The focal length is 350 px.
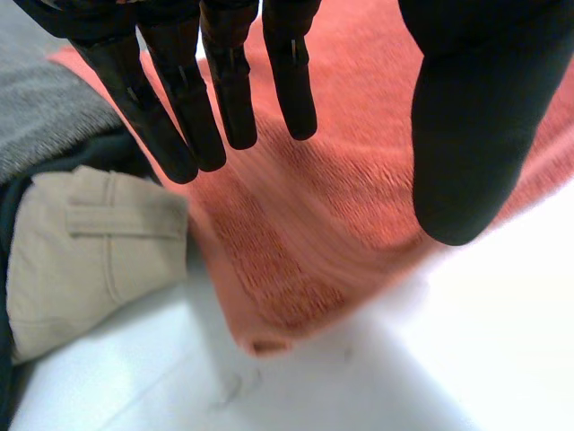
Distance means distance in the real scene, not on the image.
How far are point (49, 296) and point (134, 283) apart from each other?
4.6 centimetres

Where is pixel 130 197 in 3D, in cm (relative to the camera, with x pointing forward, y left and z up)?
(17.4, 7.8, 1.0)

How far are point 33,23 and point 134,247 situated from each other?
0.520 meters

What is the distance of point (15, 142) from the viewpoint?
21.6 centimetres

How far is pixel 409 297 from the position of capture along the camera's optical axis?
14.1 centimetres

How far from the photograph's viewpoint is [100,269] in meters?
0.173

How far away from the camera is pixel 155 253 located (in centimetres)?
17.5

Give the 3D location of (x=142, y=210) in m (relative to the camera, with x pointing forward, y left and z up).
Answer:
(0.174, 0.072, 0.004)

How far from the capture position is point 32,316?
18.2cm

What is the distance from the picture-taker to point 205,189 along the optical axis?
0.195 m

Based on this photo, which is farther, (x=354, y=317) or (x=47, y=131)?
(x=47, y=131)

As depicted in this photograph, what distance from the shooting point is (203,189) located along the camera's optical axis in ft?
0.639

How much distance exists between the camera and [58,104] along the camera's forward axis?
0.244 meters

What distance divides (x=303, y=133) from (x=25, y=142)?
0.591ft

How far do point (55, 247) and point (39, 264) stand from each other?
0.048ft

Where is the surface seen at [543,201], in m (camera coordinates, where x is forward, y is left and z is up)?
(0.141, -0.103, 0.007)

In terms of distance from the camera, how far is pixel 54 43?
1.685ft

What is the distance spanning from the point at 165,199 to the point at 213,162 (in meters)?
0.050

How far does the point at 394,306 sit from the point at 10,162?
22.8cm
